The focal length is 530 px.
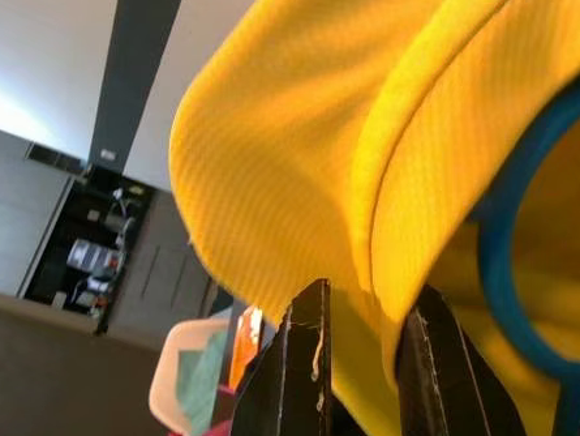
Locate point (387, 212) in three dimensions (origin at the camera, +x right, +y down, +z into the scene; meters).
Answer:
(0.019, -0.001, 0.099)

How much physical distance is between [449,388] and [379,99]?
5.2cm

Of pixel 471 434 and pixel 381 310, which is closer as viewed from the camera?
pixel 471 434

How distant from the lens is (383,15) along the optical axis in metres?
0.096

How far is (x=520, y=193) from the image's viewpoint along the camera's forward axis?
9.4 cm

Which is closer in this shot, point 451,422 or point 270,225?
point 451,422

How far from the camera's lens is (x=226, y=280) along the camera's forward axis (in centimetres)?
11.3

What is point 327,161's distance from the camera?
10.8cm

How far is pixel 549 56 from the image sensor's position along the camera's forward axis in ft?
0.272

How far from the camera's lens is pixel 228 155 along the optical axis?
10.7 centimetres

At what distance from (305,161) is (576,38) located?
54 mm

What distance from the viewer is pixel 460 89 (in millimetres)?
85

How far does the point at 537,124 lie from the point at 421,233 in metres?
0.027

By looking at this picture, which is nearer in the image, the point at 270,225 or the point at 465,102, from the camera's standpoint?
the point at 465,102

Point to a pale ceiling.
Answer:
(17, 3)

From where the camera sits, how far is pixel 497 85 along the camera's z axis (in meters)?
0.085

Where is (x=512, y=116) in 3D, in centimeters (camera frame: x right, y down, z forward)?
(3.7, -1.7, 8.5)

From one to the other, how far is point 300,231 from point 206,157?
0.025m
